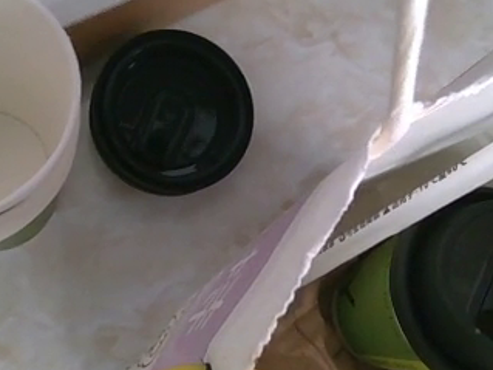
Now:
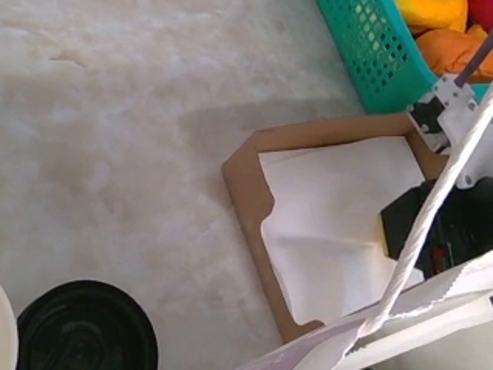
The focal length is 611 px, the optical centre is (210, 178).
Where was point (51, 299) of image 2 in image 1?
[127, 54]
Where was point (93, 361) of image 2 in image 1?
[186, 116]
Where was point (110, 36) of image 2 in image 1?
out of view
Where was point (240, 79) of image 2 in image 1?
out of view
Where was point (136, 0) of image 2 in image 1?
out of view
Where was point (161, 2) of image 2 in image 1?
out of view
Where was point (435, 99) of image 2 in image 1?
out of view
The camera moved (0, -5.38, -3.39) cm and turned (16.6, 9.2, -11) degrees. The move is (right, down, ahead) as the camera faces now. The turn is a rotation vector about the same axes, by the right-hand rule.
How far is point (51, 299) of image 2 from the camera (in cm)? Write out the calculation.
Same point in image 1: (127, 54)
Lens distortion: small
With the camera's turn undone = (127, 54) rotated by (-16.6, -9.2, 11) degrees = (35, 208)
Shift in y = 208 - 299 = -91 px
Pixels from centre = 208 - 178 = 30 px
Depth = (focal length · move down - pixels from centre · move ahead) / shift = (611 · (-5.38) - 30 · (-3.39)) / (-91) = (-3287.18 - (-101.7)) / (-91) = -3185.48 / (-91) = 35.0 cm
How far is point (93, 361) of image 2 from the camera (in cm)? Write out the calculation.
Same point in image 1: (186, 116)
Lens distortion: small
With the camera's turn undone = (186, 116) rotated by (-16.6, -9.2, 11) degrees = (81, 281)
Shift in y = 281 - 361 = -80 px
Pixels from centre = 281 - 178 = 103 px
Depth = (focal length · move down - pixels from centre · move ahead) / shift = (611 · (-5.38) - 103 · (-3.39)) / (-80) = (-3287.18 - (-349.17)) / (-80) = -2938.01 / (-80) = 36.7 cm
